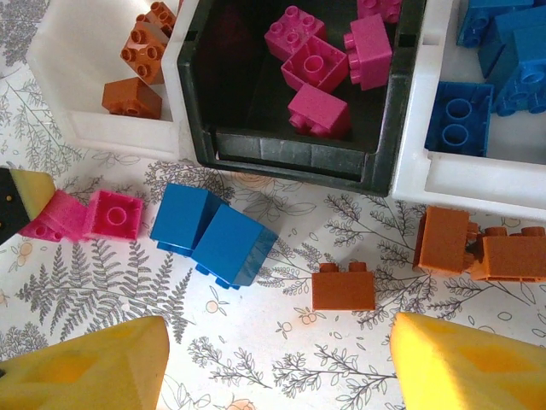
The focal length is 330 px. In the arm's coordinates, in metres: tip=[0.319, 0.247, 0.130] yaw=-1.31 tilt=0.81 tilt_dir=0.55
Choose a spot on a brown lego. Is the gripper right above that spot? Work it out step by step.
Brown lego: at (343, 286)
Spot straight below the gripper: (333, 323)
Error right in the picture ≈ 0.011 m
Error up in the picture ≈ 0.018 m
Picture right, in the arm's axes = (cos(yaw), sin(yaw)) = (cos(-1.31), sin(-1.31)) = (0.258, -0.966)
Picture up, in the arm's axes = (-sin(yaw), cos(yaw)) = (0.966, 0.258)
Move = error right × picture right + error up × picture up = 0.011 × (0.258, -0.966) + 0.018 × (0.966, 0.258) = (0.020, -0.006) m
Target = tip + move = (0.319, 0.247) + (0.020, -0.006) = (0.339, 0.241) m
Distance to move = √(0.020² + (-0.006)²) = 0.021 m
Lined up (within 0.02 m)? 0.021 ≥ 0.02, so no
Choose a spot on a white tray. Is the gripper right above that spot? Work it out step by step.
White tray: at (478, 179)
Spot straight below the gripper: (333, 323)
Error right in the picture ≈ 0.079 m
Error up in the picture ≈ 0.064 m
Picture right, in the arm's axes = (cos(yaw), sin(yaw)) = (cos(-1.31), sin(-1.31)) = (0.258, -0.966)
Picture up, in the arm's axes = (-sin(yaw), cos(yaw)) = (0.966, 0.258)
Move = error right × picture right + error up × picture up = 0.079 × (0.258, -0.966) + 0.064 × (0.966, 0.258) = (0.082, -0.060) m
Target = tip + move = (0.319, 0.247) + (0.082, -0.060) = (0.401, 0.187) m
Distance to move = √(0.082² + (-0.060)²) = 0.102 m
Lined up (within 0.02 m)? 0.102 ≥ 0.02, so no
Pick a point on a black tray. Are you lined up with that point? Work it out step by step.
Black tray: at (290, 157)
Spot straight below the gripper: (333, 323)
Error right in the picture ≈ -0.012 m
Error up in the picture ≈ 0.090 m
Picture right, in the arm's axes = (cos(yaw), sin(yaw)) = (cos(-1.31), sin(-1.31)) = (0.258, -0.966)
Picture up, in the arm's axes = (-sin(yaw), cos(yaw)) = (0.966, 0.258)
Move = error right × picture right + error up × picture up = -0.012 × (0.258, -0.966) + 0.090 × (0.966, 0.258) = (0.084, 0.035) m
Target = tip + move = (0.319, 0.247) + (0.084, 0.035) = (0.403, 0.282) m
Distance to move = √(0.084² + 0.035²) = 0.091 m
Lined up (within 0.02 m)? 0.091 ≥ 0.02, so no
